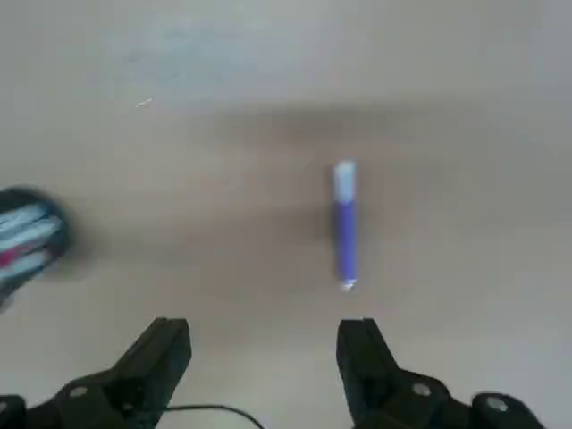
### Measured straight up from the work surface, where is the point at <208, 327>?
0 mm.

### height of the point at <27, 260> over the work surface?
39 mm.

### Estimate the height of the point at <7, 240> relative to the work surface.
54 mm.

